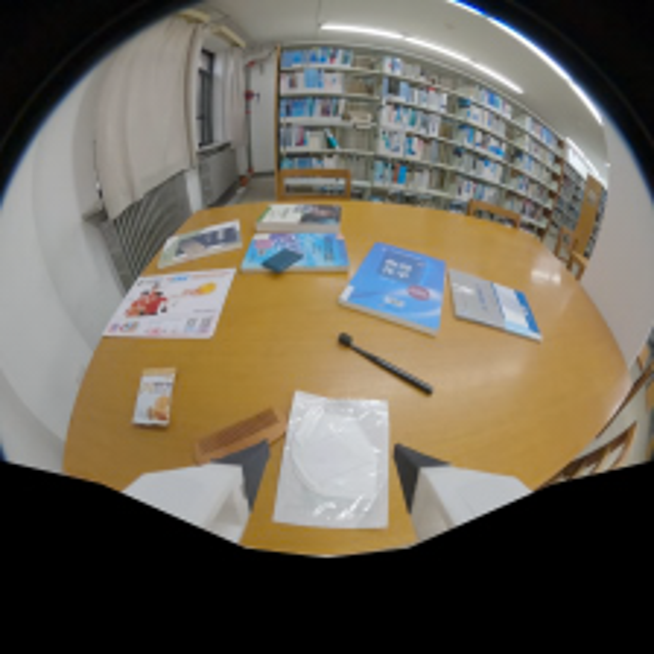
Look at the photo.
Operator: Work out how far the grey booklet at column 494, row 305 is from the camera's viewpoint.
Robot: 20.9 inches.
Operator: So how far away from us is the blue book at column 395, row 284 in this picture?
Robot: 21.7 inches.
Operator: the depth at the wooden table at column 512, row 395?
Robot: 14.4 inches.
